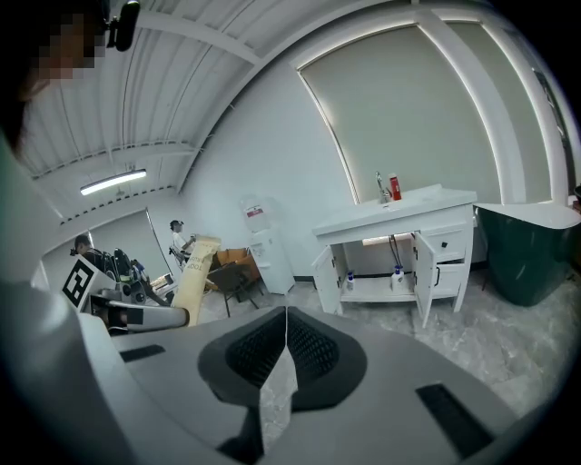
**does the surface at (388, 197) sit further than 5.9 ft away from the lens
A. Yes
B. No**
B

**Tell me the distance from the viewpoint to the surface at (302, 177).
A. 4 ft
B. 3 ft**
A

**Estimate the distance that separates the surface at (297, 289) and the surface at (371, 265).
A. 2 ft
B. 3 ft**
B

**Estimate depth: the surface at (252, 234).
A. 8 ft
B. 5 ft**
B

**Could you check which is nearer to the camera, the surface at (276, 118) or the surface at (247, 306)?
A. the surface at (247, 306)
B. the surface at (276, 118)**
B

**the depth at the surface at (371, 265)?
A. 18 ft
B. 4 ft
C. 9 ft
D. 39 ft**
B

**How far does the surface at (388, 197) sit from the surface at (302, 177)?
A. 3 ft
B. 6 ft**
A

